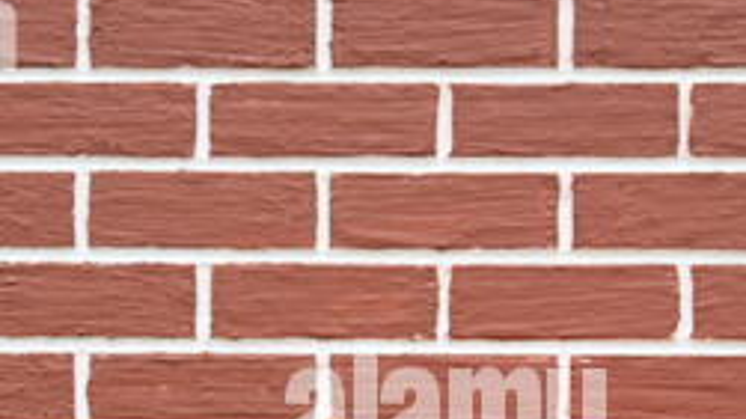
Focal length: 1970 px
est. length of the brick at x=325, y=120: 0.16 m
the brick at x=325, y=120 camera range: 1.45 m
